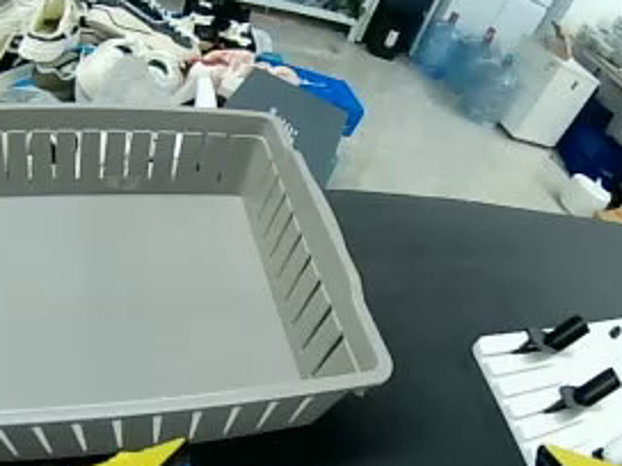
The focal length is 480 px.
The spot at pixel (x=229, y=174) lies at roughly 0.409 m from the camera.
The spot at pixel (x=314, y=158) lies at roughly 0.751 m from the camera.
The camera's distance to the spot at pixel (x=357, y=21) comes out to 3.067 m.
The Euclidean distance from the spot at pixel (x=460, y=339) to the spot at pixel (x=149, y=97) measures 0.651 m.
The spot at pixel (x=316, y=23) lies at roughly 3.234 m from the camera.
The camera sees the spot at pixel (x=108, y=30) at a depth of 0.862 m.
